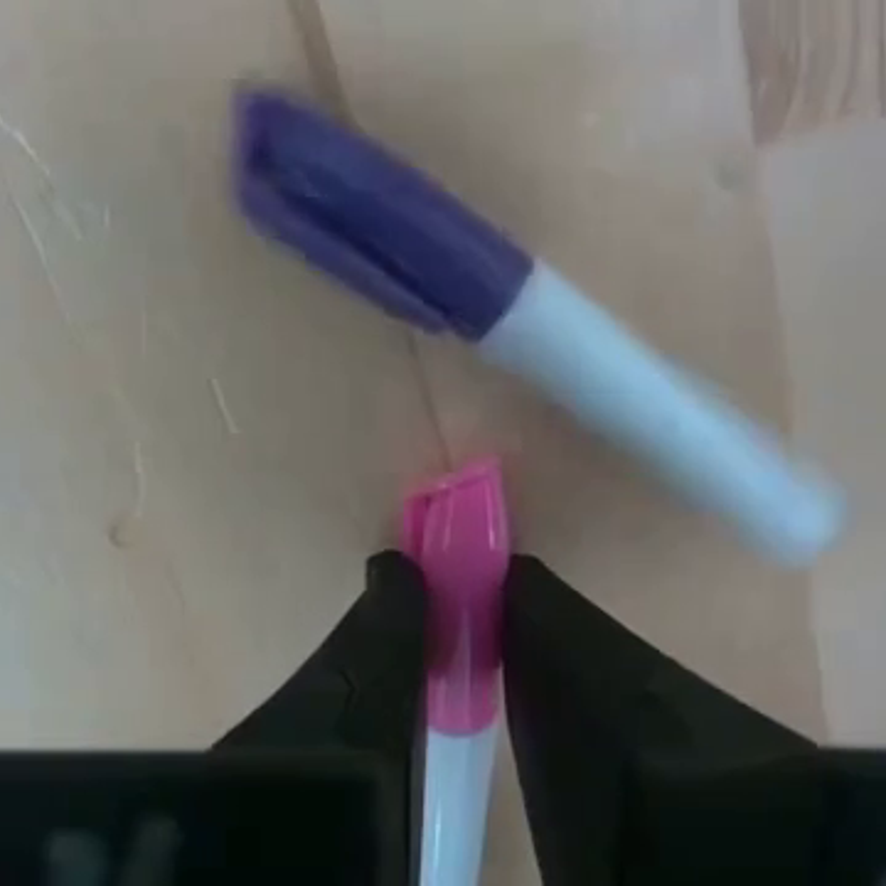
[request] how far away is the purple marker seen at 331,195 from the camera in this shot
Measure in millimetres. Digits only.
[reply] 91
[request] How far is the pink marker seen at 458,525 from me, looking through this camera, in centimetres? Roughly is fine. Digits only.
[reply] 10
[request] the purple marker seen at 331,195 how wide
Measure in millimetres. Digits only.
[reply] 13
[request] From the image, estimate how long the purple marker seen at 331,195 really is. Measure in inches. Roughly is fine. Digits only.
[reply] 4
